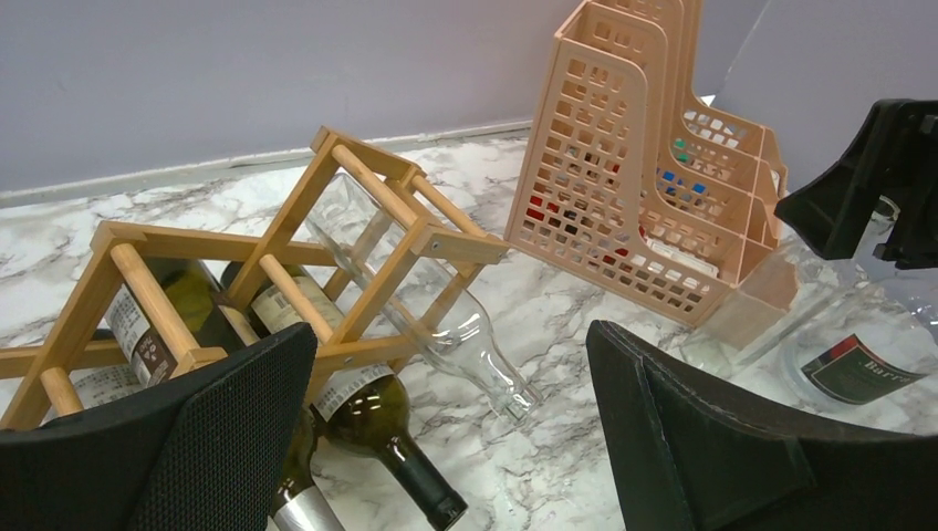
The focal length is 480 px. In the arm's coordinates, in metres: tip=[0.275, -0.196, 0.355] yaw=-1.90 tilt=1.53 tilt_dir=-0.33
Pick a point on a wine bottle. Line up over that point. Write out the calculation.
Wine bottle: pixel (304, 508)
Going straight down, the gripper lands at: (419, 510)
Gap right in the image ≈ -0.069 m
Gap up in the image ≈ -0.016 m
Image right, in the arm's axes = (cos(yaw), sin(yaw)) = (cos(-1.90), sin(-1.90)) = (-0.323, -0.946)
Image up, in the arm's axes = (-sin(yaw), cos(yaw)) = (0.946, -0.323)
Move = gap right × image right + gap up × image up = -0.069 × (-0.323, -0.946) + (-0.016) × (0.946, -0.323) = (0.007, 0.070) m
Target = tip + move = (0.275, -0.196) + (0.007, 0.070) = (0.282, -0.126) m
Length of the move = √(0.007² + 0.070²) = 0.070 m
Lined up before the move (within 0.02 m)? 0.070 ≥ 0.02, so no
